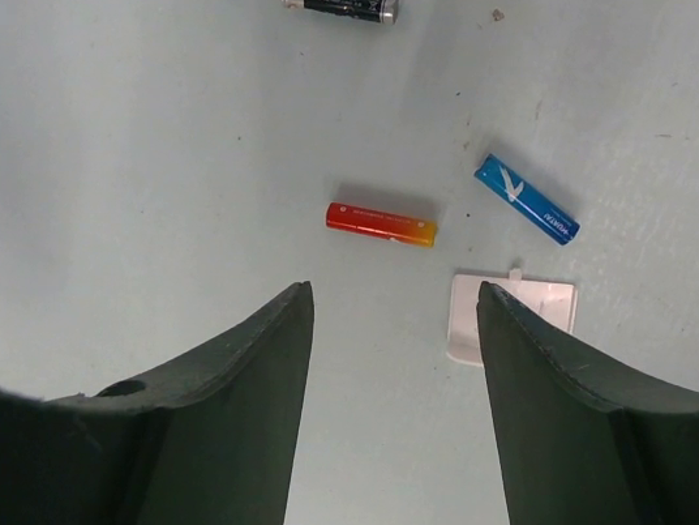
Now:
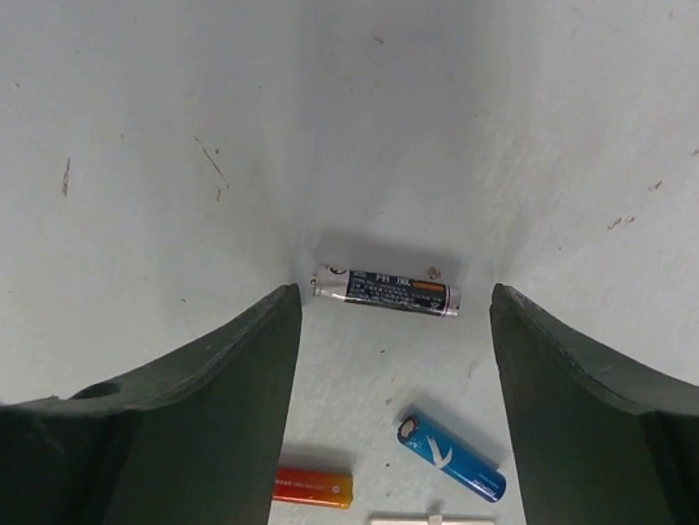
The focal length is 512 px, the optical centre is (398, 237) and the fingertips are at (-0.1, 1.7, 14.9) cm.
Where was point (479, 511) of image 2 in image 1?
[558, 273]
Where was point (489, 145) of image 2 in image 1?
out of view
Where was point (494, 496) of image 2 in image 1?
[566, 236]
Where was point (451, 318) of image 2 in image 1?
[516, 56]
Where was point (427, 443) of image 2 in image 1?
[499, 172]
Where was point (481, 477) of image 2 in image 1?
[553, 212]
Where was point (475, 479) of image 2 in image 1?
[546, 214]
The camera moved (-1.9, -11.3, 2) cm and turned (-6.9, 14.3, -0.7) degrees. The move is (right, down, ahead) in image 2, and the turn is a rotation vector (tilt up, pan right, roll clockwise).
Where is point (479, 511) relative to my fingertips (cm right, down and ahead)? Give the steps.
Same point in image 1: (558, 273)
Lens distortion: small
With the camera's turn undone = (558, 273) rotated by (6.9, -14.3, 0.7) degrees = (425, 212)
Shift in y = 212 - 511 = -299 px
Pixels from centre = 212 - 237 = -25 px
Depth = (focal length · move down - pixels from centre · move ahead) / shift = (512 · (-11.3) - (-25) · 2) / (-299) = (-5785.6 - (-50)) / (-299) = -5735.6 / (-299) = 19.2 cm
Right of the camera = (x - centre x) · depth / focal length = (479 - 398) · 19.2 / 512 = 3.0 cm
Down from the camera = (y - centre y) · depth / focal length = (511 - 237) · 19.2 / 512 = 10.3 cm
Offset = (right, down, depth) - fingertips = (3.0, 10.3, 19.2) - (-0.1, 1.7, 14.9) = (3.1, 8.6, 4.3) cm
Between the fingers? no
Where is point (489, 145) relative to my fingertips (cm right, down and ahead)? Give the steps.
Same point in image 1: out of view, so can't triangulate
Estimated depth ≈ 14.3 cm
Right of the camera = (x - centre x) · depth / focal length = (489 - 398) · 14.3 / 512 = 2.5 cm
Down from the camera = (y - centre y) · depth / focal length = (145 - 237) · 14.3 / 512 = -2.6 cm
Offset = (right, down, depth) - fingertips = (2.5, -2.6, 14.3) - (-0.1, 1.7, 14.9) = (2.6, -4.3, -0.6) cm
Between the fingers? no
